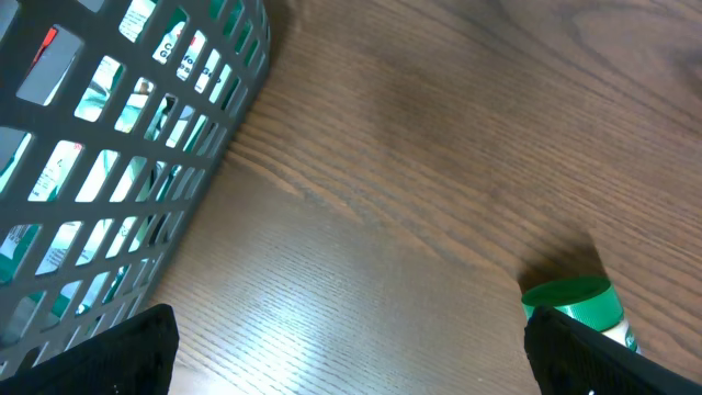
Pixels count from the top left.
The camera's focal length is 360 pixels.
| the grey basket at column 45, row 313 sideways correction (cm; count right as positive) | -15.5 |
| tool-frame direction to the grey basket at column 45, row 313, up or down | down |
